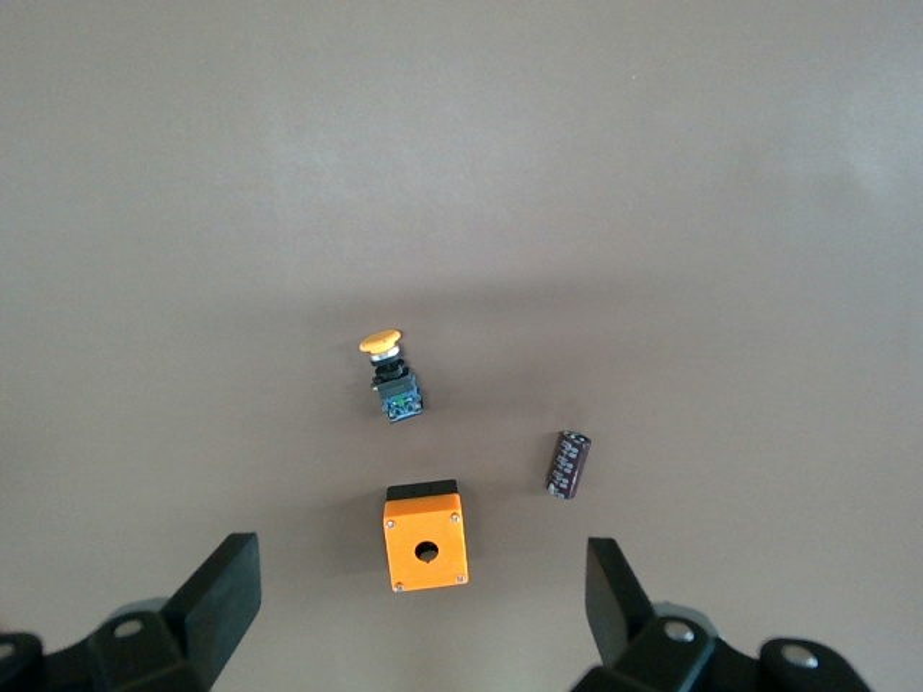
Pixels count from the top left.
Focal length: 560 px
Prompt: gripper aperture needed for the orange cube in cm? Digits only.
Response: 7.3

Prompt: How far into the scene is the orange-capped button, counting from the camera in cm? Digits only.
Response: 51.2

